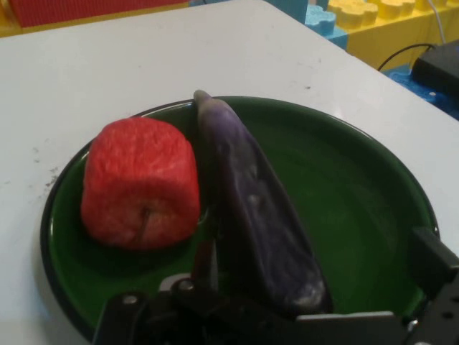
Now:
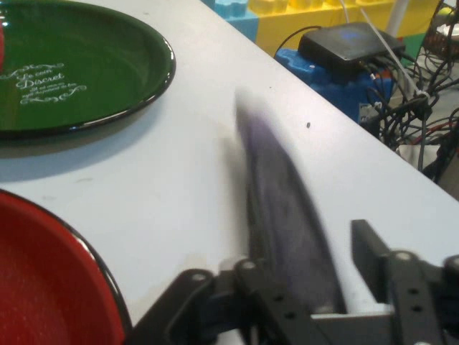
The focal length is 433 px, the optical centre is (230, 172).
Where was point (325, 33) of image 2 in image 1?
[441, 53]
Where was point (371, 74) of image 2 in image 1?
out of view
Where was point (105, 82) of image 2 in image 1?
[319, 214]
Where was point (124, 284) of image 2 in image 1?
out of view
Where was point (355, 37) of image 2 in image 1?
out of view
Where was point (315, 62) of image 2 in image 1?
[434, 88]
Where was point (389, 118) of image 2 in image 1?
out of view
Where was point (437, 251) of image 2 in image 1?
out of view
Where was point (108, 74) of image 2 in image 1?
[317, 200]
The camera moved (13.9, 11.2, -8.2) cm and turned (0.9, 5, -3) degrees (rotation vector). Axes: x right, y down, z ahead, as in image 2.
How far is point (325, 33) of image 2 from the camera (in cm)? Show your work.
In image 1: (441, 53)
Lens distortion: small
Corrected for the turn = (441, 53) rotated by (-0.9, -5, 3) degrees = (401, 74)
Disparity in x = 401 − 325 = 76 px
Pixels from centre = 401 − 230 = 171 px
Depth = (focal length × move right − pixels from centre × move ahead) / disparity = (433 × 13.9 − 171 × (-8.2)) / 76 = (6018.7 − (-1402.2)) / 76 = 7420.9 / 76 = 97.6 cm
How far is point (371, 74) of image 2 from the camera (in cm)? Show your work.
In image 1: out of view, so can't triangulate
Depth ≈ 94.5 cm
